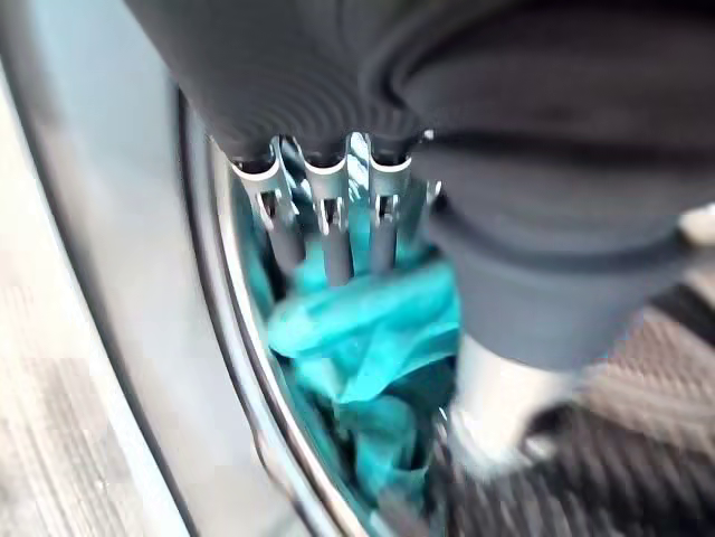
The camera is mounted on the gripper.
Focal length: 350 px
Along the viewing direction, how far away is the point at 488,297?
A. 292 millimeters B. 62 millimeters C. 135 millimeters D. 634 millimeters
B
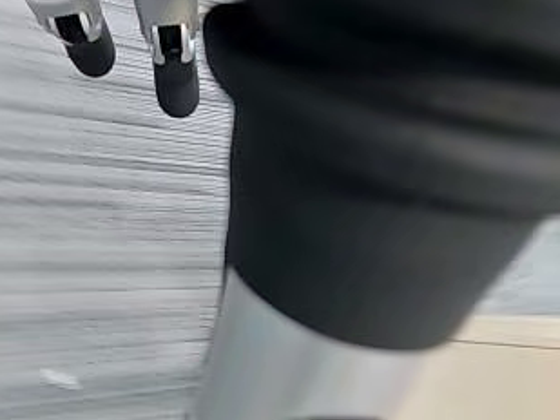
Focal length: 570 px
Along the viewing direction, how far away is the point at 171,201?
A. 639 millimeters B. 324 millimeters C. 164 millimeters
A
